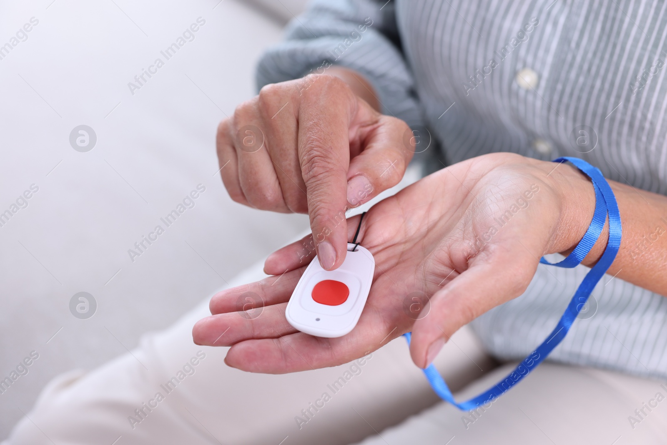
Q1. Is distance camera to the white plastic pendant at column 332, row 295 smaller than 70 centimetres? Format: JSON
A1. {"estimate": true}

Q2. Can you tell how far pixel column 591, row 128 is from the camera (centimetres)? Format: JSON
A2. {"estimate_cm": 34.3}

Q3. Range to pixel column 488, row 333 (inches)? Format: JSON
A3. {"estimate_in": 14.9}

